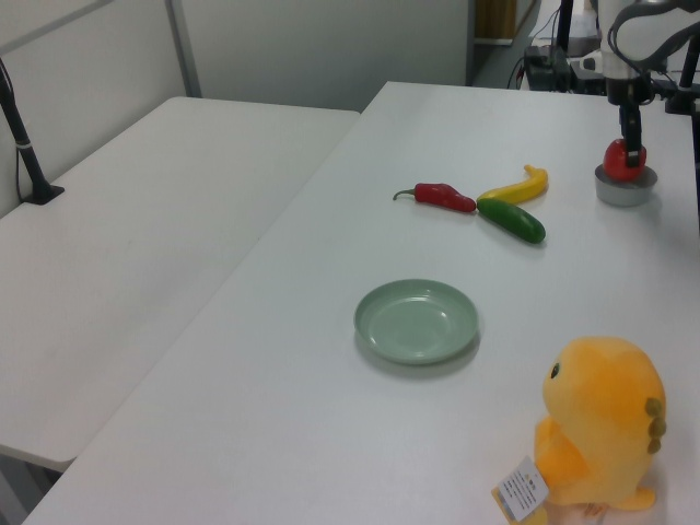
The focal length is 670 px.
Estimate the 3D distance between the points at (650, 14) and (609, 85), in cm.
21.8
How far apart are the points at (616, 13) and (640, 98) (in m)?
0.165
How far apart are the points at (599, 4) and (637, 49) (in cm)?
15.6
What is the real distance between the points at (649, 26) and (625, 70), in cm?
16.5
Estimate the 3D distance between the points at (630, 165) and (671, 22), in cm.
33.6
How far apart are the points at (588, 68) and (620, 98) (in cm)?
8.6
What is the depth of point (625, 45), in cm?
104.5
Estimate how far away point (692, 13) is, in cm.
96.4
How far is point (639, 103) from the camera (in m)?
1.204
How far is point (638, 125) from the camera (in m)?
1.195
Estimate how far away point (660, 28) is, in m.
1.001
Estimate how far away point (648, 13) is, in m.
1.008
